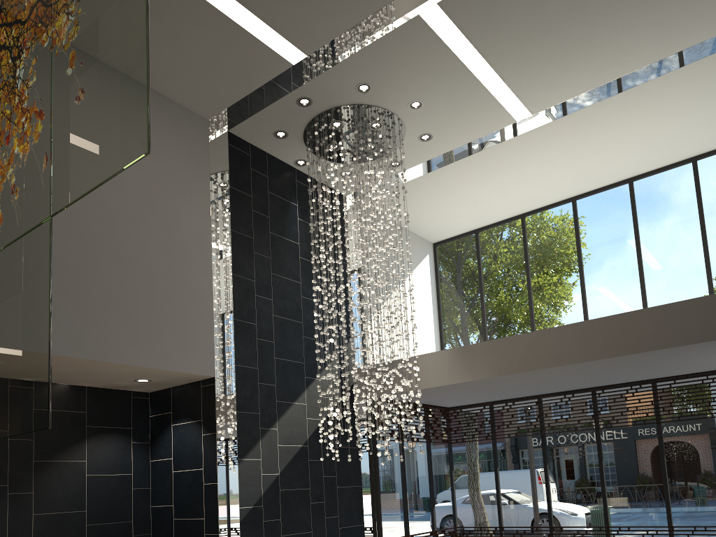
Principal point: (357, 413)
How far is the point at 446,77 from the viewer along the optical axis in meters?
6.73

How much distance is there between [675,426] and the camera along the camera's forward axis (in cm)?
867

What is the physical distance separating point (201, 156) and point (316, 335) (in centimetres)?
248

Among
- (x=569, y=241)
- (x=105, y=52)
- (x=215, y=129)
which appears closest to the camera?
(x=105, y=52)

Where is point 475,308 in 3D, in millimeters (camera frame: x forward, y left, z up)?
(10766, -2091, 1869)

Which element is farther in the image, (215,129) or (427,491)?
(427,491)

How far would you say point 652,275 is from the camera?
8.99 m

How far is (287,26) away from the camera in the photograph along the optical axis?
586cm

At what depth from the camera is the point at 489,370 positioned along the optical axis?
798 cm

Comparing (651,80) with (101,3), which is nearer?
(101,3)

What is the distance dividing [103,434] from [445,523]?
5913 mm

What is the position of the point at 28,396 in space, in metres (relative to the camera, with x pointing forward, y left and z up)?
(1.61, 0.88, 0.04)

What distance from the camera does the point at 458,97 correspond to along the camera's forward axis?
23.2 ft

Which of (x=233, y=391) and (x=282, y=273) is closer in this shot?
(x=233, y=391)

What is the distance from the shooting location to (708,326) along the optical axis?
644 cm

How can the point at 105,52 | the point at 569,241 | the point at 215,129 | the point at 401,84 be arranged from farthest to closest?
the point at 569,241
the point at 215,129
the point at 401,84
the point at 105,52

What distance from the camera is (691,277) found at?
866cm

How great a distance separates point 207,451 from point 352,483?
8.07ft

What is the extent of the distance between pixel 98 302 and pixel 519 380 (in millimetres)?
5393

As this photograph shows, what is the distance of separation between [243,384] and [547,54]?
492 cm

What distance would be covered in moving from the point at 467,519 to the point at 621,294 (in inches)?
176

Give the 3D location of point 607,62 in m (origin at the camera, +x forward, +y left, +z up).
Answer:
(6.62, -2.75, 3.85)

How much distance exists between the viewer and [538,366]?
24.8 feet
